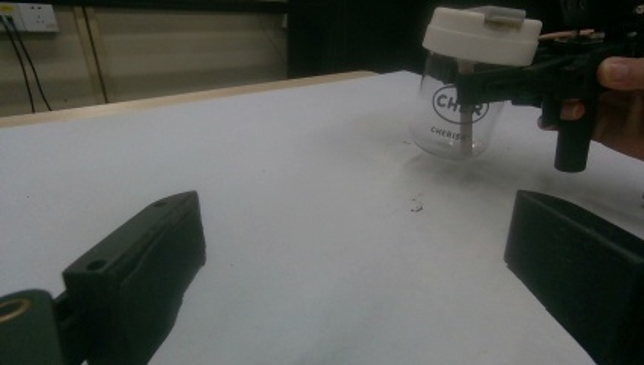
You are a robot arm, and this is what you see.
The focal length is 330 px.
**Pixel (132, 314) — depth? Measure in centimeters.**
6.3 centimeters

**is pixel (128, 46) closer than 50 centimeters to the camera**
No

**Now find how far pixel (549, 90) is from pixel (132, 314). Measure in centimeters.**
26.4 centimeters

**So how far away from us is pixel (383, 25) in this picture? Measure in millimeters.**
1140 millimeters

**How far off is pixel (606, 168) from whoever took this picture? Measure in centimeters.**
36.3 centimeters

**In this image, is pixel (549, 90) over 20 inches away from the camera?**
No

